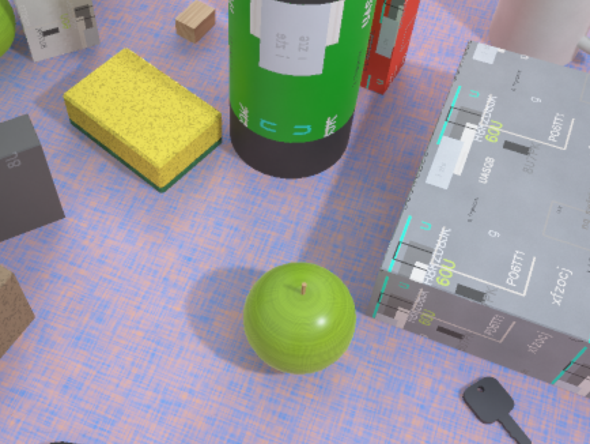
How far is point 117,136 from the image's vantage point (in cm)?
53.1

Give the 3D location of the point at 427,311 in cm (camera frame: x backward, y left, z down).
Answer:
(-47.0, -7.7, 5.3)

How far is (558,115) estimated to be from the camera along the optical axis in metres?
0.52

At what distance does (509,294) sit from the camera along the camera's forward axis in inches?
17.63

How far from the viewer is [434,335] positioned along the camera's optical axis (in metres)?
0.49

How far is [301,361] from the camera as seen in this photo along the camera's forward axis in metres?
0.44

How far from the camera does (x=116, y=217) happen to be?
0.53 metres

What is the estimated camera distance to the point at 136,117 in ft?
1.77

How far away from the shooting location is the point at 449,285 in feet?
1.47

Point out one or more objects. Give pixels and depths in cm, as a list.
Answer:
- block [195,21]: 61.8 cm

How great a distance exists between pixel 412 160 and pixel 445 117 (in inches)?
2.45

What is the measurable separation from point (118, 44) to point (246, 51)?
18.9 centimetres

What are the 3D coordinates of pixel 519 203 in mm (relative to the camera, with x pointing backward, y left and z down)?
(-483, -132, -10)
